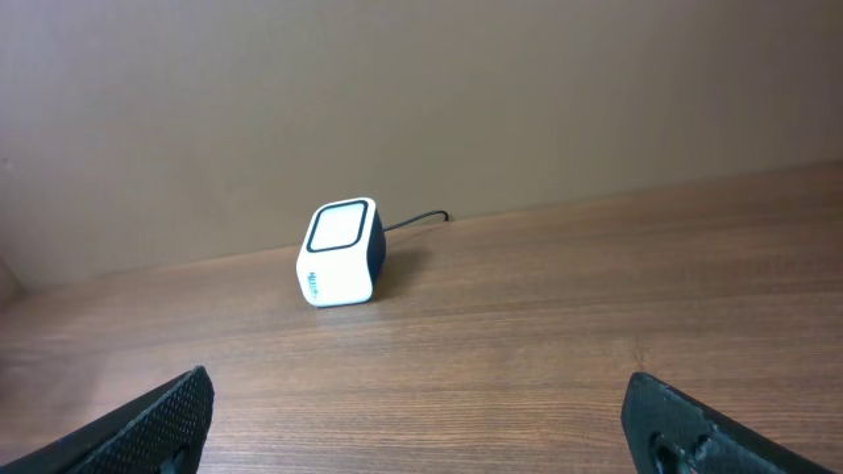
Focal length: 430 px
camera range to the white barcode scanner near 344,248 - 49.2 centimeters
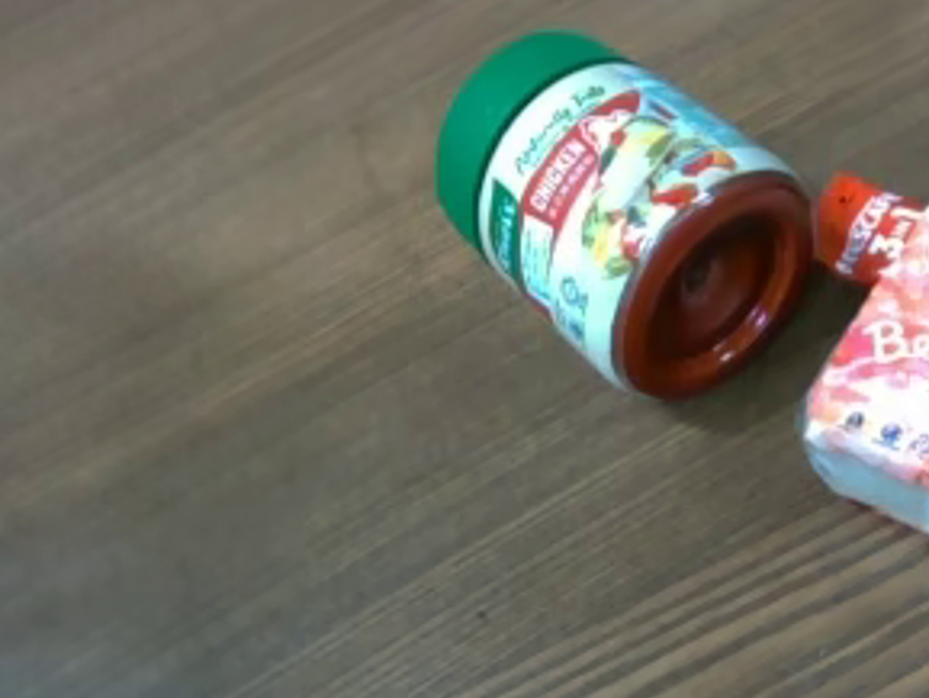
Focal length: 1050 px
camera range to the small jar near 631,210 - 22.9 centimeters
